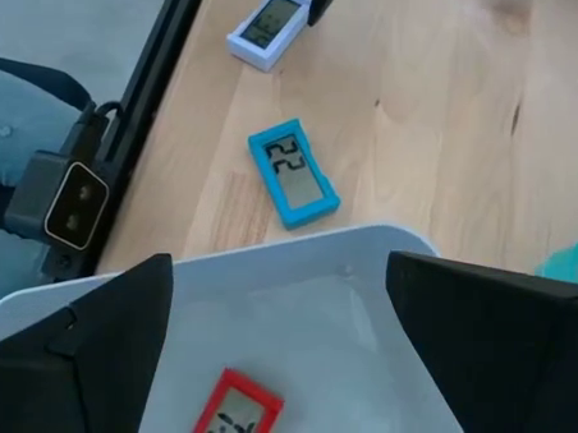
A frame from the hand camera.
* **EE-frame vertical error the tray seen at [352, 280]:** Down by 71 millimetres.
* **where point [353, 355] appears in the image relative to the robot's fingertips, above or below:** Below.
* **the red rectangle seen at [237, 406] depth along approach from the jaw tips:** 67 millimetres.
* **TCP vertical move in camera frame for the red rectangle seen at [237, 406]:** Down.
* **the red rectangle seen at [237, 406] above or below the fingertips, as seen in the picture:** Below.
